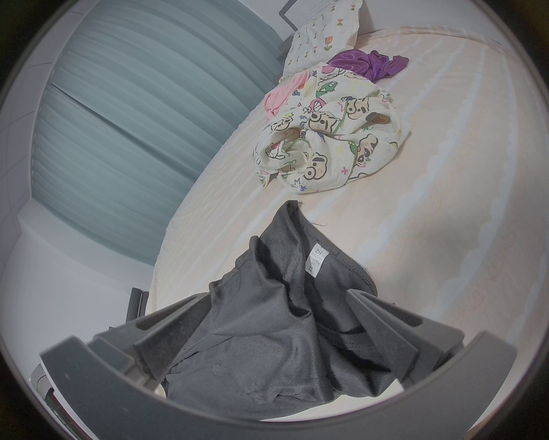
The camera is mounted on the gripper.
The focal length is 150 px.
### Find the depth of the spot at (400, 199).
approx. 4.5 inches

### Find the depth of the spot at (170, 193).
approx. 56.3 inches

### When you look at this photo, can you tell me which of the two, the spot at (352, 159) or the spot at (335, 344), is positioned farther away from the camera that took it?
the spot at (352, 159)

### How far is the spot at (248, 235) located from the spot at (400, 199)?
approx. 8.7 inches

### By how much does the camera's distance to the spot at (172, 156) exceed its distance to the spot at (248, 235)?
approx. 37.7 inches

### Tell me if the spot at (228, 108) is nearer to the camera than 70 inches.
yes

